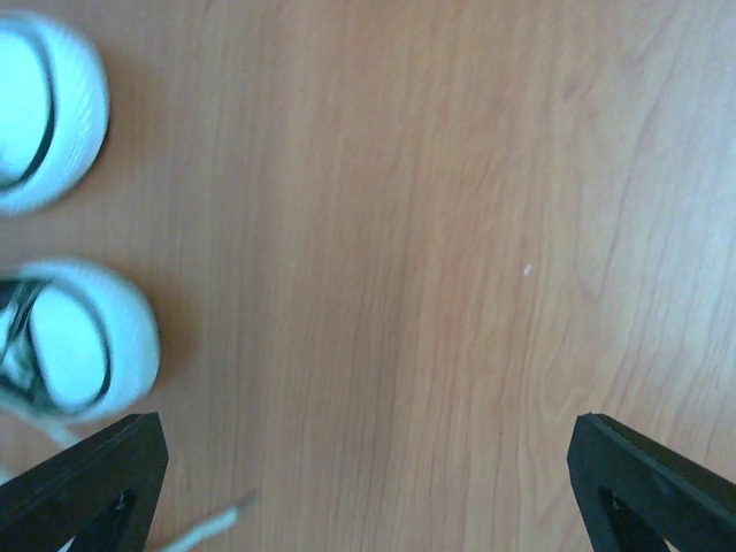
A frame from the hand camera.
Prompt: Depth order question: does the point at (676, 260) come after the point at (508, 461) going away from the camera? Yes or no?
Response: No.

Prompt: depth from camera for the point at (225, 211)
No need to be exact.
Response: 0.23 m.

Prompt: Tell me how far into the scene the point at (529, 307) sits, measured from the camera. No need to be exact.
Response: 0.20 m.

Prompt: Give me the range from the camera to the point at (374, 64). No need to be exact.
Response: 0.20 m.

Prompt: Can you estimate how far the point at (269, 292) is from the point at (269, 61)? No need to be exact.
Response: 0.11 m.

Prompt: Let me check the distance from the point at (374, 64) to the point at (508, 461). No need to be exact.
Response: 0.19 m.

Prompt: How far are the point at (676, 260) and the point at (225, 211) from each other? No need to be exact.
Response: 0.21 m.

Prompt: Can you tell if the point at (269, 292) is more than 0.1 m away from the camera? Yes or no?
Response: Yes.

